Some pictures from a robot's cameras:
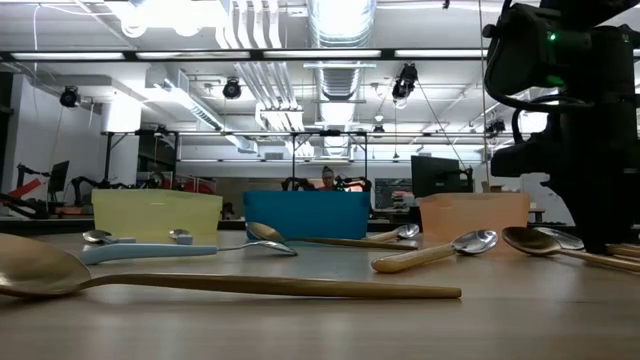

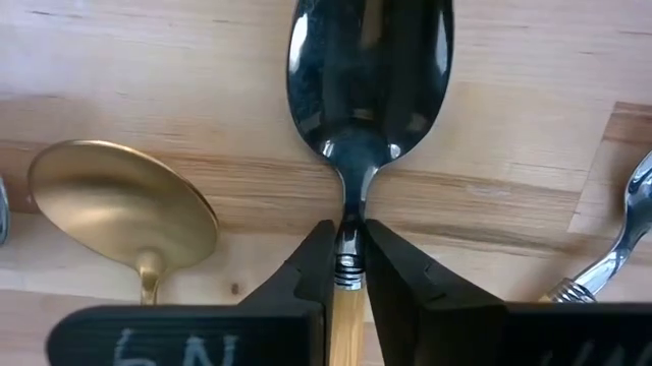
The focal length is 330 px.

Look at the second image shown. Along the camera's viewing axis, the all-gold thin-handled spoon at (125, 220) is 94 millimetres out.
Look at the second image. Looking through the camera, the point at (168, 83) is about 94 millimetres away.
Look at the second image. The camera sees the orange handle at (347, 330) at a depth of 114 millimetres.
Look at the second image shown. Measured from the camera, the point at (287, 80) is 88 millimetres away.
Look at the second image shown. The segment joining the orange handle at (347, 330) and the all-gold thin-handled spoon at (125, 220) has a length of 79 millimetres.
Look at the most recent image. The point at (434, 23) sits 84 millimetres from the camera.
